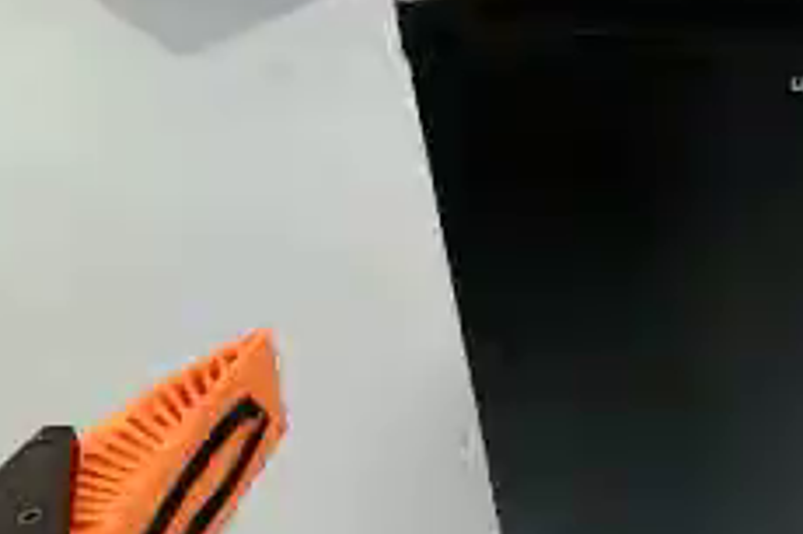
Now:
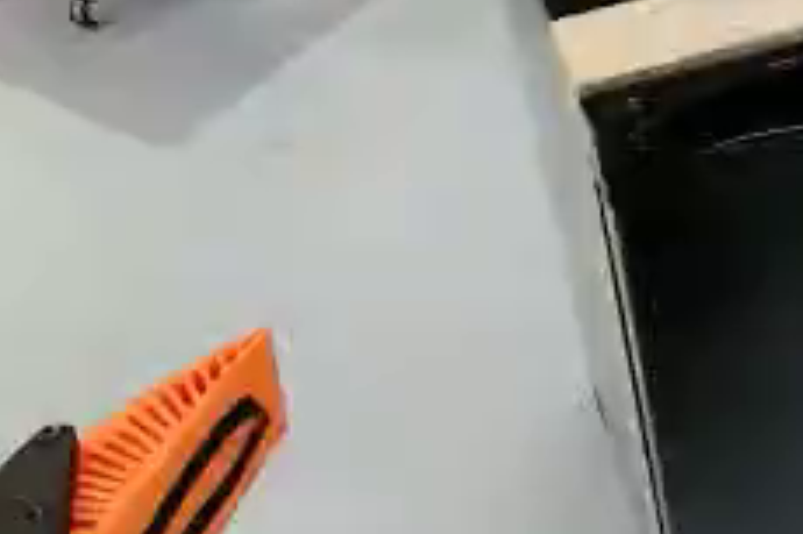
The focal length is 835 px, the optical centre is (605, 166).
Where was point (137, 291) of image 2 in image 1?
[127, 175]
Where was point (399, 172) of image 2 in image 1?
[386, 116]
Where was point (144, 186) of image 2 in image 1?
[156, 87]
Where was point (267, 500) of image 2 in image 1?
hidden
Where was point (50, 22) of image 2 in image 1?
out of view
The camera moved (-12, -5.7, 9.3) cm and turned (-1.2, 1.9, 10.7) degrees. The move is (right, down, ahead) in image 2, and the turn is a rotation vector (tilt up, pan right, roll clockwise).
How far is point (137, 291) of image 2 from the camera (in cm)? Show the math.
Same point in image 1: (127, 175)
Lens distortion: small
With the camera's turn undone = (127, 175) rotated by (1.2, -1.9, -10.7) degrees = (99, 250)
Parallax in y = 250 - 291 = -41 px
Pixels from centre = 250 - 166 = 84 px
Depth = (focal length * move down - pixels from centre * move ahead) / parallax = (835 * (-5.7) - 84 * 9.3) / (-41) = (-4759.5 - 781.2) / (-41) = -5540.7 / (-41) = 135.1 cm
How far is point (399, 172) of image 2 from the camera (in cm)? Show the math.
Same point in image 1: (386, 116)
Lens distortion: small
With the camera's turn undone = (386, 116) rotated by (1.2, -1.9, -10.7) degrees = (349, 143)
Parallax in x = 349 - 399 = -50 px
Pixels from centre = 349 - 605 = -256 px
Depth = (focal length * move right - pixels from centre * move ahead) / parallax = (835 * (-12) - (-256) * 9.3) / (-50) = (-10020 - (-2380.8)) / (-50) = -7639.2 / (-50) = 152.8 cm
